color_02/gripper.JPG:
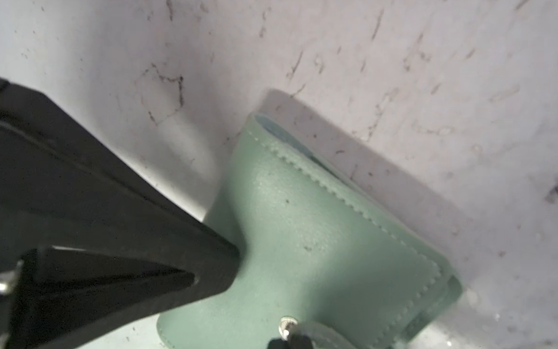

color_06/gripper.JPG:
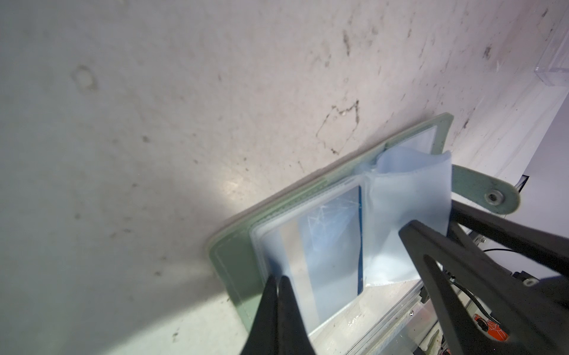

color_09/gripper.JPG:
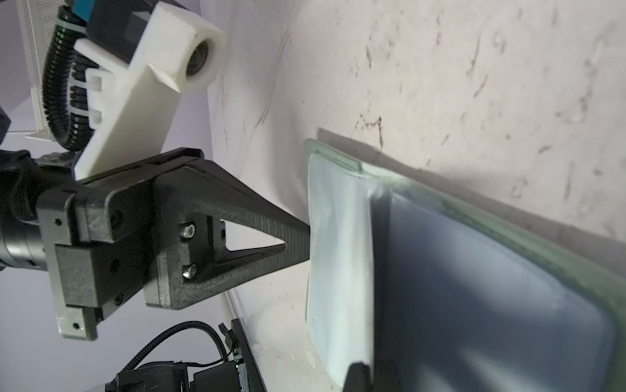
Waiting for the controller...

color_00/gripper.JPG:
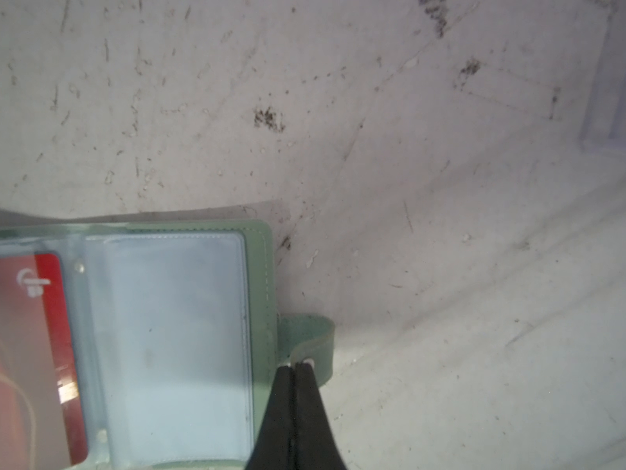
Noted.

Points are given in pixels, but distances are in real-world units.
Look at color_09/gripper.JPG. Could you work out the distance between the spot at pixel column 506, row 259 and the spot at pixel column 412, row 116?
approx. 0.050 metres
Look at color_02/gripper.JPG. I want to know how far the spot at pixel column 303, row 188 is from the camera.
approx. 0.099 metres
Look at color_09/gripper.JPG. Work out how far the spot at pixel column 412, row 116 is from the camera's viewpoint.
approx. 0.105 metres
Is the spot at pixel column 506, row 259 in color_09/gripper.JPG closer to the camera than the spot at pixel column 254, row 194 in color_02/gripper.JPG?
yes
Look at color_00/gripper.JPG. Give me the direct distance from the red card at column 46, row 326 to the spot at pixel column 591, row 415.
approx. 0.271 metres
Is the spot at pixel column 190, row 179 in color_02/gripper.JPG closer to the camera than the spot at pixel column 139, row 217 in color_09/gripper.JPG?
yes
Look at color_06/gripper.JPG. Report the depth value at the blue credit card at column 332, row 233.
approx. 0.111 metres
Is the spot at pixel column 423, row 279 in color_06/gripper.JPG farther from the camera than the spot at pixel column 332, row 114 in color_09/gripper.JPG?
no
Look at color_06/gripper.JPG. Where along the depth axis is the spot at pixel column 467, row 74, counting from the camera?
approx. 0.123 metres
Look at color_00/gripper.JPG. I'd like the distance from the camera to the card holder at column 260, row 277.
approx. 0.115 metres
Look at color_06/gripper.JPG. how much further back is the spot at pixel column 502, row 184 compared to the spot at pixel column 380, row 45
approx. 0.043 metres
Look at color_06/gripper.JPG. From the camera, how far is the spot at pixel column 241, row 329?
approx. 0.108 metres
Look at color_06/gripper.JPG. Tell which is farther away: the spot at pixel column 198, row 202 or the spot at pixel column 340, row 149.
the spot at pixel column 340, row 149
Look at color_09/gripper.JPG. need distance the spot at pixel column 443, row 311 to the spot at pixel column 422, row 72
approx. 0.067 metres
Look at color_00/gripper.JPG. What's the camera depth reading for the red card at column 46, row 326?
approx. 0.101 metres
